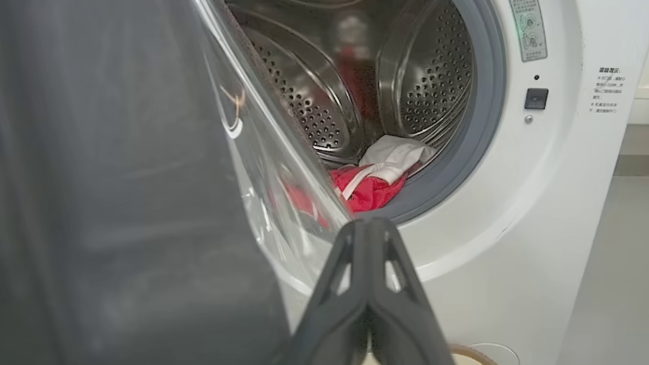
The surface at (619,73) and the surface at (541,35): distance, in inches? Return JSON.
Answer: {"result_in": 3.2}
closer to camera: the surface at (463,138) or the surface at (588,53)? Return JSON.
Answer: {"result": "surface at (588,53)"}
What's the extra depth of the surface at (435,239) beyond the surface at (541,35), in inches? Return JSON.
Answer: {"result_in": 4.8}
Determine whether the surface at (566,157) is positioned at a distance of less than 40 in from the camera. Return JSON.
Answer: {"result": true}
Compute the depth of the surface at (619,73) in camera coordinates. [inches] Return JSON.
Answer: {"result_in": 15.2}
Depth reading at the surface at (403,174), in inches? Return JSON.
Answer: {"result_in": 21.6}
